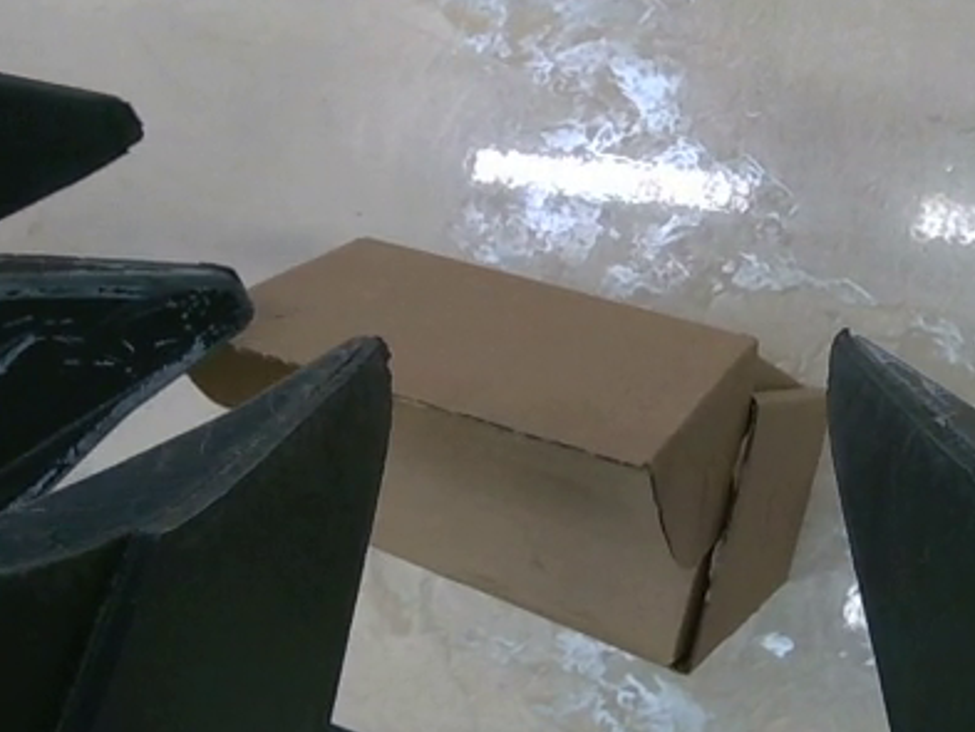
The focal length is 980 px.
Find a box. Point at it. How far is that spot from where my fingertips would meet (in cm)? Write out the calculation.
Where the fingertips would meet: at (603, 358), depth: about 14.9 cm
Box: at (601, 460), depth: about 16.6 cm
Ahead = object depth - fingertip depth = 16.6 - 14.9 = 1.7 cm
Right of the fingertips: about -0.1 cm
Down from the fingertips: about 1.9 cm
Distance = sqrt(ahead^2 + right^2 + down^2) = sqrt(1.7^2 + (-0.1)^2 + 1.9^2) = 2.6 cm
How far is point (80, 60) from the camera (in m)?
0.438
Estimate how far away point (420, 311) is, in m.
0.215
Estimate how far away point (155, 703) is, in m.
0.074
